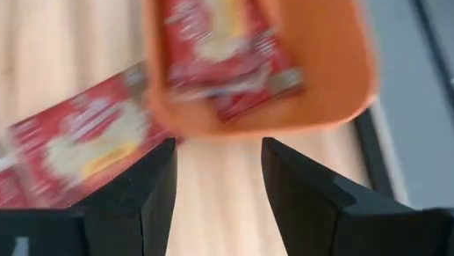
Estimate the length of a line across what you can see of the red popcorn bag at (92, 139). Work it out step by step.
Real size ≈ 14.1 cm
Opposite edges: (28, 171), (148, 113)
Apparent size = √((148 - 28)² + (171 - 113)²) = 133 px
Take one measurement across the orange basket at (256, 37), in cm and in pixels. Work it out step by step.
Real size ≈ 19.5 cm
Opposite edges: (145, 37), (368, 37)
Apparent size = 368 - 145 = 223 px
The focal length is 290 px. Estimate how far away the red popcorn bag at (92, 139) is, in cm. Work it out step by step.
Depth = focal length × real size / apparent size = 290 × 14.1 / 133 = 30.7 cm
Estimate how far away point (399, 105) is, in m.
1.280
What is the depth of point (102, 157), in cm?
30.4
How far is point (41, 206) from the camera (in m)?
0.291
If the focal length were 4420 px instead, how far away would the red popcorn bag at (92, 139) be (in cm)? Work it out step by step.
Depth = focal length × real size / apparent size = 4420 × 14.1 / 133 = 468.6 cm
